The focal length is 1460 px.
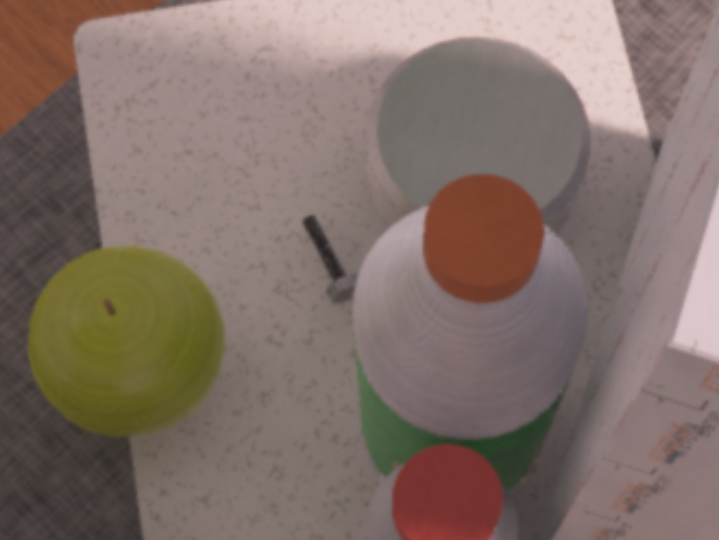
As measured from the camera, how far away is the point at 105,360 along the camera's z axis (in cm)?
49.2

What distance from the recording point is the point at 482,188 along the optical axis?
364 mm

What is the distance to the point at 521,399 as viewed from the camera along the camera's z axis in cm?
40.1

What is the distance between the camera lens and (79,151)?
1.921 ft

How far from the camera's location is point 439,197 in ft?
1.192

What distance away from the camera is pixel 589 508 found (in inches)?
14.64

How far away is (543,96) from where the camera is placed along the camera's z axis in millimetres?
551
